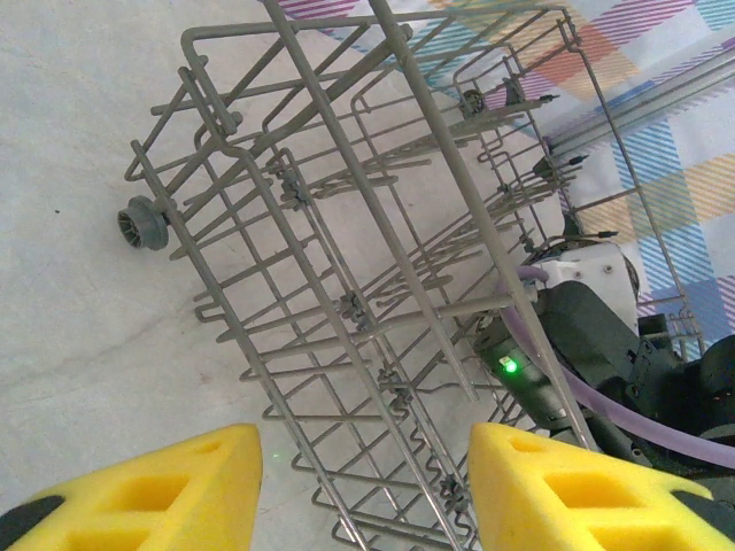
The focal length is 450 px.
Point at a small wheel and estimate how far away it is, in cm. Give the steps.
Pixel: (144, 220)
Opposite edges: (127, 206), (161, 248)
Size in the image = √((161 − 127)² + (248 − 206)²) = 54 px
Real size ≈ 3.2 cm
Depth = focal length × real size / size in the image = 450 × 3.2 / 54 = 26.7 cm
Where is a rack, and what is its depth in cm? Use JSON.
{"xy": [345, 230], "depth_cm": 42.9}
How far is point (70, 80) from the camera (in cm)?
30.1
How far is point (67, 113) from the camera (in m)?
0.295
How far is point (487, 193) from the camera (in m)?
0.597
